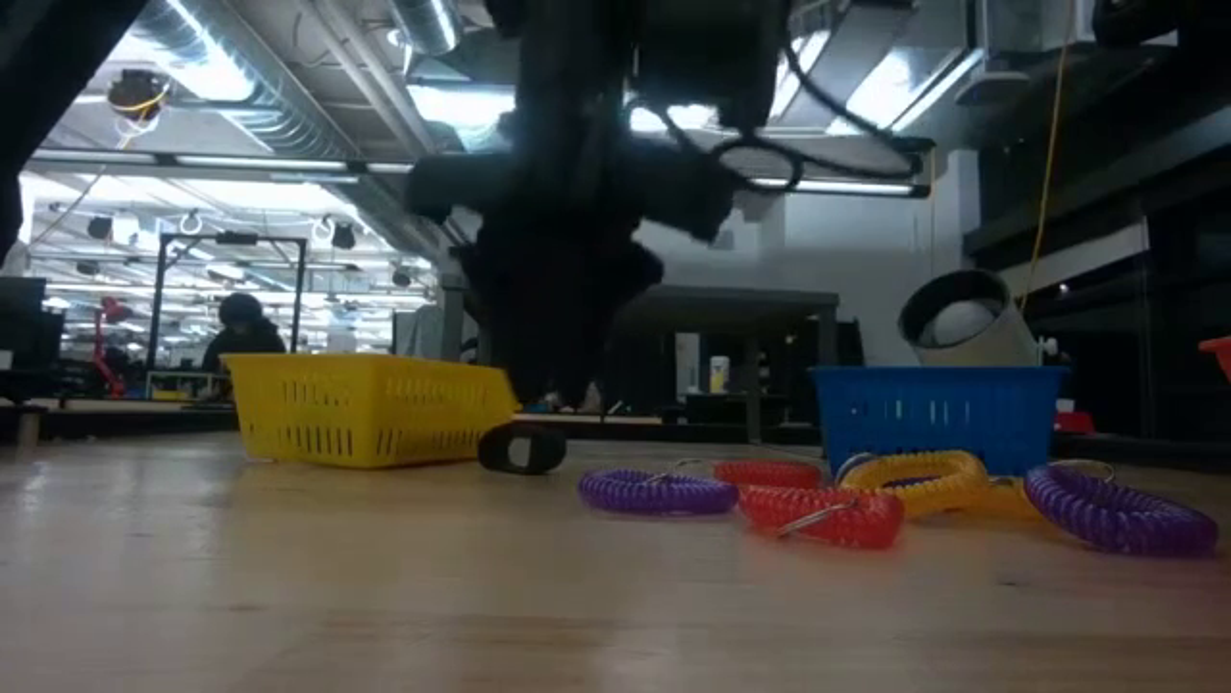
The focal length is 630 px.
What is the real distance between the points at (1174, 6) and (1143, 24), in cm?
1.4
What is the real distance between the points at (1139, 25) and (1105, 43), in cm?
1.7
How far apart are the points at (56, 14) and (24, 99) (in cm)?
5.4
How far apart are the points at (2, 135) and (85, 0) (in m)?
0.093
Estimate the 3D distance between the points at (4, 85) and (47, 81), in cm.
2.1
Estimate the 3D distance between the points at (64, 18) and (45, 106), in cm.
5.5
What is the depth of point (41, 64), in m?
0.364
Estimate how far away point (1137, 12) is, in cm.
35.9
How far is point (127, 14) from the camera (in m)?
0.385
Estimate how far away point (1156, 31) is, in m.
0.365
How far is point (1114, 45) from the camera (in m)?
0.377
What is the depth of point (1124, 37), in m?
0.370
